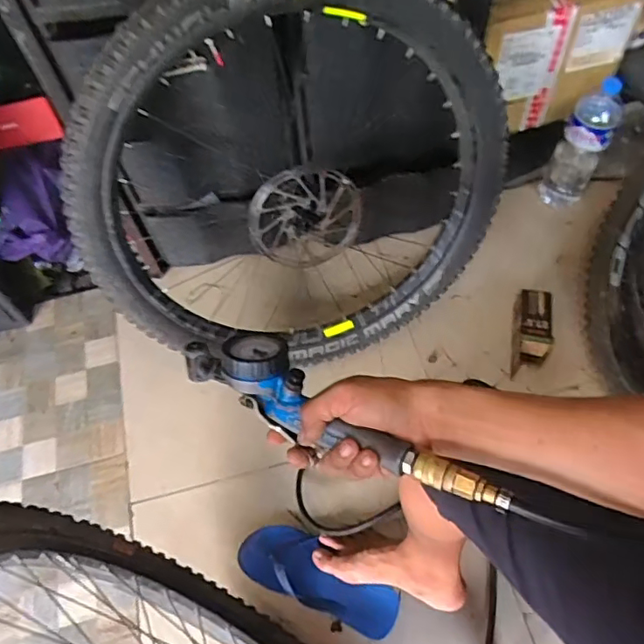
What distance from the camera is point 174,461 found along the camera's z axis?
104.9cm

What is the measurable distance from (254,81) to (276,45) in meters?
0.07

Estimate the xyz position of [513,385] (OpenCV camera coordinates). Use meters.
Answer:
(0.366, 0.122, 1.071)

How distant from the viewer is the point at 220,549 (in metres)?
0.96

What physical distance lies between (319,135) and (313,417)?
69.6cm

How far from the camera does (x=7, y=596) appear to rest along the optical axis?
2.968 ft

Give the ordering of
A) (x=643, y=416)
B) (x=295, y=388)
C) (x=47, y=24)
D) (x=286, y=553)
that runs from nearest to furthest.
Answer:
(x=643, y=416), (x=295, y=388), (x=47, y=24), (x=286, y=553)

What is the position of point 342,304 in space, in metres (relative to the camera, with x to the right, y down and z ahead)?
(0.043, -0.037, 1.137)

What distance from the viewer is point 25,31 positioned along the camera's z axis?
70.1cm

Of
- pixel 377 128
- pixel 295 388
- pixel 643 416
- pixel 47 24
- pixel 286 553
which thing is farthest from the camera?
pixel 377 128

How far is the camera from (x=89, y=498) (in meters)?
0.99

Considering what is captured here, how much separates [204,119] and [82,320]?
56.2 centimetres

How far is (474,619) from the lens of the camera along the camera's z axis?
88.1 cm

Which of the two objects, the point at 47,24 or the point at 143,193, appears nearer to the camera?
the point at 47,24

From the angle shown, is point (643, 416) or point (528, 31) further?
point (528, 31)

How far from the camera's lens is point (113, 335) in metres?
1.17

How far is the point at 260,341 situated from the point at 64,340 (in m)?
0.81

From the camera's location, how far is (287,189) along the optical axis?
801mm

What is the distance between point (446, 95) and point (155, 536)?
2.878 feet

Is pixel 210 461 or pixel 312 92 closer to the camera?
pixel 312 92

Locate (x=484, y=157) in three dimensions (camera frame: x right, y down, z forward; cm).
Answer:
(26.1, -26.6, 88.6)

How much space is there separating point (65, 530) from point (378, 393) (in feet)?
1.65

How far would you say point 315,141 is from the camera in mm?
1018
